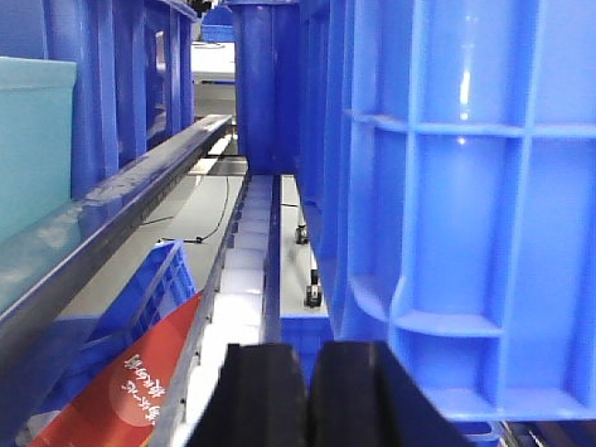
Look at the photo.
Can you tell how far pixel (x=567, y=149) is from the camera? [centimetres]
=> 18.1 centimetres
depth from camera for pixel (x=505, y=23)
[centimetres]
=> 17.0 centimetres
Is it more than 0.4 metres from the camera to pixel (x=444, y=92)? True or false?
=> false
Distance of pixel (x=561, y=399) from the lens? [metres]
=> 0.199 metres
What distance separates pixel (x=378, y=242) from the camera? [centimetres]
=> 21.2 centimetres
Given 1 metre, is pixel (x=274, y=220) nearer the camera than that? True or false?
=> true
